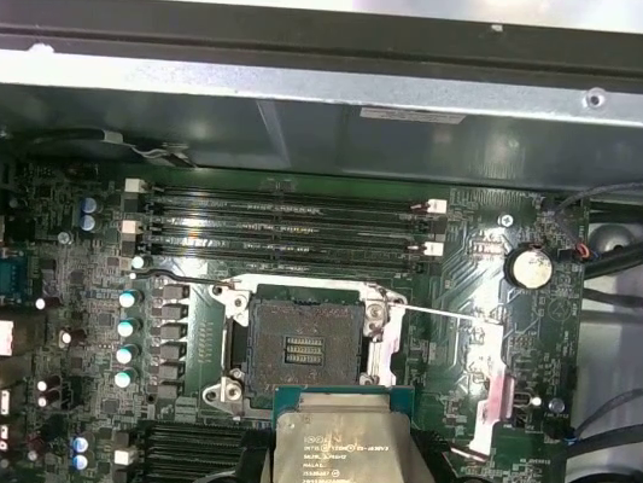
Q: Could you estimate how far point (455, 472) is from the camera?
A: The depth is 0.115 metres.
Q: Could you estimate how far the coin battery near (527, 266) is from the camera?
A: The depth is 0.245 metres.
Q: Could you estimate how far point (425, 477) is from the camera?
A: The depth is 0.122 metres.
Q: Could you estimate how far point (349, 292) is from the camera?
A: The depth is 0.248 metres.
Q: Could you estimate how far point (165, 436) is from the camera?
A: The depth is 0.246 metres.
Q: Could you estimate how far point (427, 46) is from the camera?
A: The depth is 0.101 metres.
